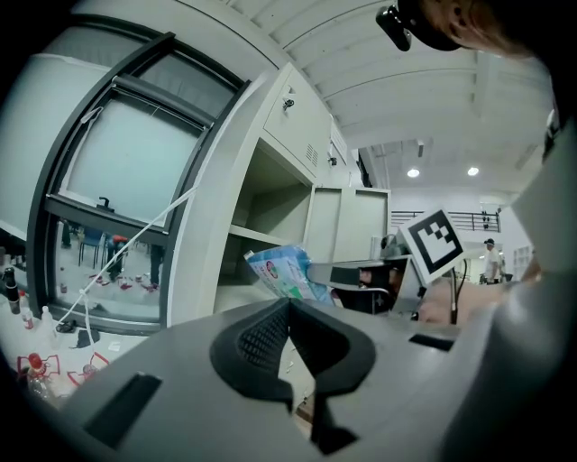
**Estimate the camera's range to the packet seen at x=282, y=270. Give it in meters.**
0.204 meters

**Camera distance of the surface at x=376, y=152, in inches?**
156.1 inches

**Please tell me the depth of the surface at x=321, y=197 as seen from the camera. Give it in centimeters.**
45.0 centimeters

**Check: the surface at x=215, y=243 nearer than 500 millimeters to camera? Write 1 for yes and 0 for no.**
1

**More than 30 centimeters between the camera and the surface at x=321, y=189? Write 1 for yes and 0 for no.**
1

